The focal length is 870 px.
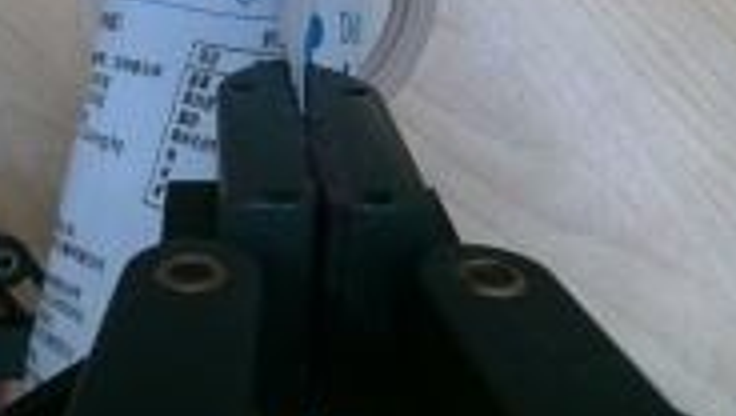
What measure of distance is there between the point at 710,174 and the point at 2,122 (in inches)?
9.02

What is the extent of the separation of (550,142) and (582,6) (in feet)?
0.152

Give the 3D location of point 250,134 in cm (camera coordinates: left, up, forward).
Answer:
(1.3, 0.8, 9.4)

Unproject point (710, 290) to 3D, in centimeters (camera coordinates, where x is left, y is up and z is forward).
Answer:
(-10.7, -2.5, 30.5)

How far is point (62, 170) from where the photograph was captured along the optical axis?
0.870 ft

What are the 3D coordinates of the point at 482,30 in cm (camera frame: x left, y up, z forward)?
(-3.6, 5.9, 29.0)

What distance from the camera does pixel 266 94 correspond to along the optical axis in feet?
0.365

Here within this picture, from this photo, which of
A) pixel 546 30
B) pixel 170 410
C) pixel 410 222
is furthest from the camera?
pixel 546 30

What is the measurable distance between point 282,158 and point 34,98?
0.200 m

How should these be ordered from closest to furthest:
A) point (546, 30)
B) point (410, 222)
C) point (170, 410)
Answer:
1. point (170, 410)
2. point (410, 222)
3. point (546, 30)

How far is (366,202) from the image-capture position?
8.3 cm

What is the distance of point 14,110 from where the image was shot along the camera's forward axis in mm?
261

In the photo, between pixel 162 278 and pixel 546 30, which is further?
pixel 546 30

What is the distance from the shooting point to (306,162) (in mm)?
91

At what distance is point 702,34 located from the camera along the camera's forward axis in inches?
11.95

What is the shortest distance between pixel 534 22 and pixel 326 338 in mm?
227

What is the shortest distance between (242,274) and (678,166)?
0.254 metres

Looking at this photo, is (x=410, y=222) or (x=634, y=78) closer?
(x=410, y=222)

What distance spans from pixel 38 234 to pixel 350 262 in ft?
0.684

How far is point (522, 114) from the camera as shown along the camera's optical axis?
0.292m

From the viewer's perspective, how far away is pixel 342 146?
94mm

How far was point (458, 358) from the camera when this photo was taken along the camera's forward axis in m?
0.070

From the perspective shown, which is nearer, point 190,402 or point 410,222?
point 190,402
